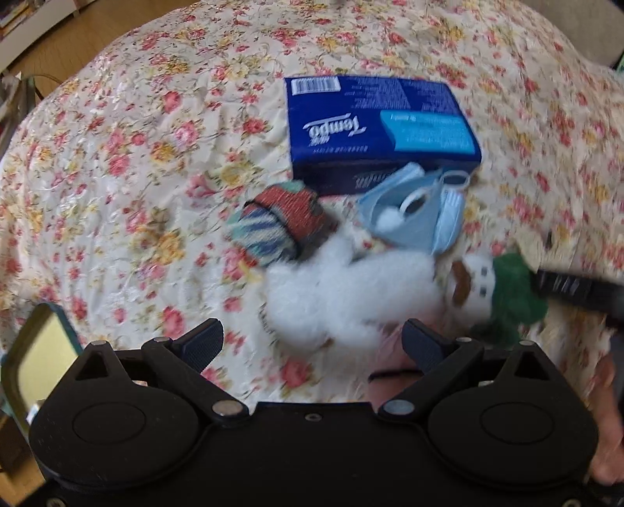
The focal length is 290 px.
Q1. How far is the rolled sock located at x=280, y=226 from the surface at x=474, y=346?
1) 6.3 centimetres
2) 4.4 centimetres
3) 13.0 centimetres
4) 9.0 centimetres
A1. 3) 13.0 centimetres

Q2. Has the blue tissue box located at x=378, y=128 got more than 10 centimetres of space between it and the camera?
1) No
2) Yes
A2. 2) Yes

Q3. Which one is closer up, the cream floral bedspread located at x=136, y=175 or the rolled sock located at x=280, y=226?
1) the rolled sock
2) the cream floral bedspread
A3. 1) the rolled sock

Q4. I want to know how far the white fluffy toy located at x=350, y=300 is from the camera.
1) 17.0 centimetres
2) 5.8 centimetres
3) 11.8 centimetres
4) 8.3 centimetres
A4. 1) 17.0 centimetres

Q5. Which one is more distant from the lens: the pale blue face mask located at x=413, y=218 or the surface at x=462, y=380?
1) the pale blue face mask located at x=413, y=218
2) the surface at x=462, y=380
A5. 1) the pale blue face mask located at x=413, y=218

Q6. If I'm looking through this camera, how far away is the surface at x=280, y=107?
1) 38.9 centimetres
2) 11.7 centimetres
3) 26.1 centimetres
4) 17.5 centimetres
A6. 3) 26.1 centimetres

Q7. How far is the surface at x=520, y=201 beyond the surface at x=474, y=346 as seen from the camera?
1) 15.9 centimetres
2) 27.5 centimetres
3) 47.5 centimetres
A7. 1) 15.9 centimetres

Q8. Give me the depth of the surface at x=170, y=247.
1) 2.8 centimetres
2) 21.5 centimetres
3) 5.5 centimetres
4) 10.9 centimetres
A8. 2) 21.5 centimetres

